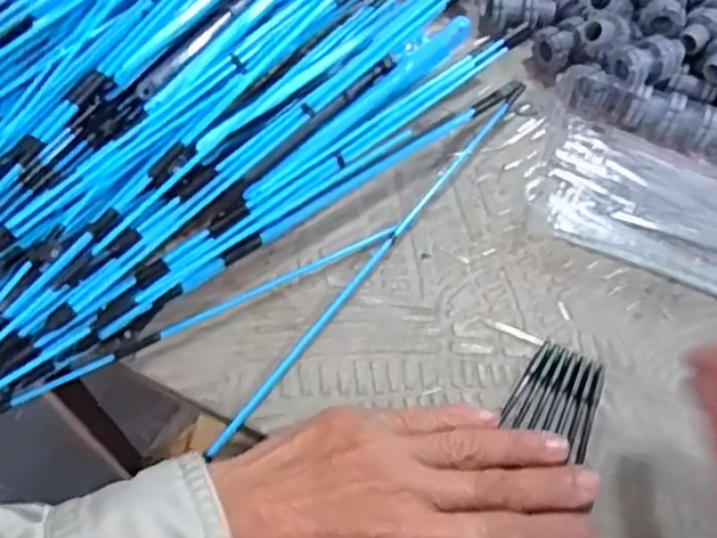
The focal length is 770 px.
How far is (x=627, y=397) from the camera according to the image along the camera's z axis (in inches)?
13.71

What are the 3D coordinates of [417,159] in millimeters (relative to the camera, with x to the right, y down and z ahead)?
(31, -57, 402)

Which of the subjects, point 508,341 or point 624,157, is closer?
point 508,341

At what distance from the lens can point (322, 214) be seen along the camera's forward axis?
1.268ft

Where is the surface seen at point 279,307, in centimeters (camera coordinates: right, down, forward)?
(-3.7, 1.8, 35.9)

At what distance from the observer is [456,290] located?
37.0 cm

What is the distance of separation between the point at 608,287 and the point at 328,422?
156 millimetres

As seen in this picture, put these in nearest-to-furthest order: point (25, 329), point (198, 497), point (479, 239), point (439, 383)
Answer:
point (198, 497) < point (25, 329) < point (439, 383) < point (479, 239)

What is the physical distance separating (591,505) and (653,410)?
57 millimetres

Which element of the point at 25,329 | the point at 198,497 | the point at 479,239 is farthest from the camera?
the point at 479,239

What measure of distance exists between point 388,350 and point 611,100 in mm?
188

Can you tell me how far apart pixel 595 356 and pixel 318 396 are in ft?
0.424

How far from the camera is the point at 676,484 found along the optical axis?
33.1 cm

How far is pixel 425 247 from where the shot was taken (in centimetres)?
37.9

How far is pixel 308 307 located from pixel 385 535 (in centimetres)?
11.8

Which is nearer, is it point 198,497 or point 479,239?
point 198,497

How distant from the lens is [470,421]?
1.083ft

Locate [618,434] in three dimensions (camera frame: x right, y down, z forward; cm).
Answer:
(11.5, 7.3, 34.0)

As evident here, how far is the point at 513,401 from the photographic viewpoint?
343 mm

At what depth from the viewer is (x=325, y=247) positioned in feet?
1.239

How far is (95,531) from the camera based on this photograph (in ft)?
0.870

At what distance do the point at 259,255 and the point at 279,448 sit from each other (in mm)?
102

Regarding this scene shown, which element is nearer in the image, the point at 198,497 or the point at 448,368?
the point at 198,497
